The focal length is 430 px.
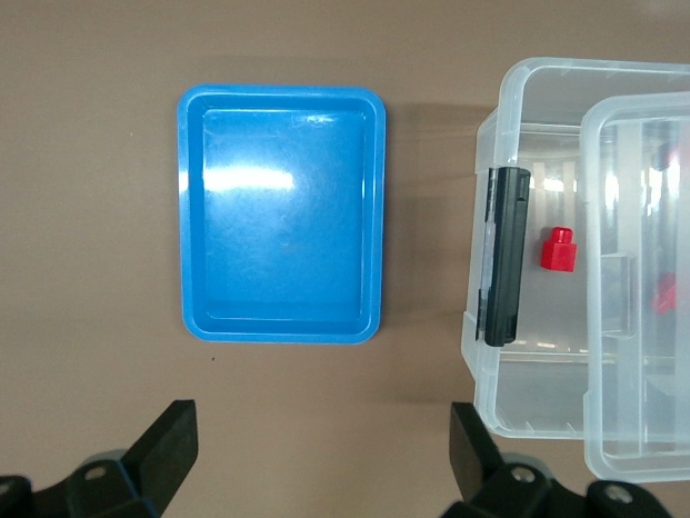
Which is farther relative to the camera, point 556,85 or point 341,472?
point 341,472

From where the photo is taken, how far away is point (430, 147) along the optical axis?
57.8cm

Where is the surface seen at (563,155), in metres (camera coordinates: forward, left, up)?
(0.575, -0.295, 0.140)

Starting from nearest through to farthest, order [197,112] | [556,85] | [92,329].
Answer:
1. [556,85]
2. [197,112]
3. [92,329]

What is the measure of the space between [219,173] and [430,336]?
1.206 ft

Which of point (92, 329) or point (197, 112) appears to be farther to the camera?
point (92, 329)

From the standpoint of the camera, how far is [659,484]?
25.14 inches

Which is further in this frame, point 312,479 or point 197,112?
point 312,479

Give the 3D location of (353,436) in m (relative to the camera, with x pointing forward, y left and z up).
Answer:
(0.629, -0.013, -0.261)

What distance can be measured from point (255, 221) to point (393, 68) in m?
0.274

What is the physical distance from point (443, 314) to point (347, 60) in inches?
14.42

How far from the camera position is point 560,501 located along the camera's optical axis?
3.93 inches

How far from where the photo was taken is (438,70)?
0.566 m

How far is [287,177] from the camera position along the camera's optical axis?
582mm

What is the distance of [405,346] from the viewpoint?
612 mm

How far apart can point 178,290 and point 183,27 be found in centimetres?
34.7

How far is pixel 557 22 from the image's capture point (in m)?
0.559

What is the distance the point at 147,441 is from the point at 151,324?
0.532 m

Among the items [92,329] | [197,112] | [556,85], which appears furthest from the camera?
[92,329]

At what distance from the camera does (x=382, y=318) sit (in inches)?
23.89

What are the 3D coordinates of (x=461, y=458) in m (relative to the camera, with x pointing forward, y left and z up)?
(0.133, -0.037, -0.062)

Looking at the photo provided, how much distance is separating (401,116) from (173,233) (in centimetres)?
34.7

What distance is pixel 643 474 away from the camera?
16.52 inches
